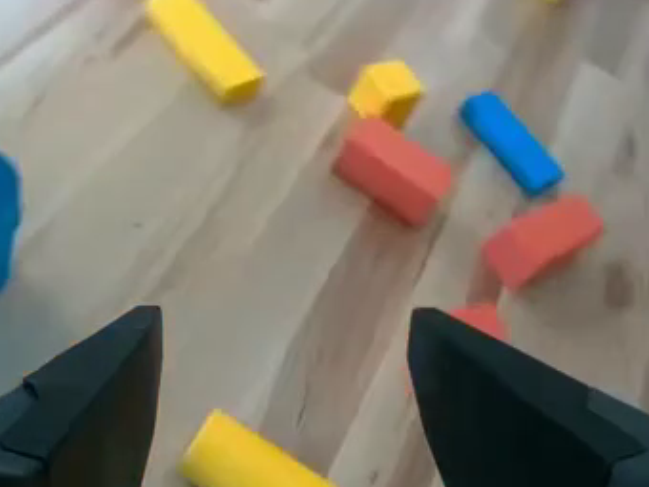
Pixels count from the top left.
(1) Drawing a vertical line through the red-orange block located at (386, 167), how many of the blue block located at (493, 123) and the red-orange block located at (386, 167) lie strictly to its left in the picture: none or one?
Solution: none
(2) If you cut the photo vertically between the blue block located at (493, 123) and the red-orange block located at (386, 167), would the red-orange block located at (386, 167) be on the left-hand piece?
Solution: yes
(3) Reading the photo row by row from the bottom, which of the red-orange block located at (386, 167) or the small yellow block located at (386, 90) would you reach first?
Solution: the red-orange block
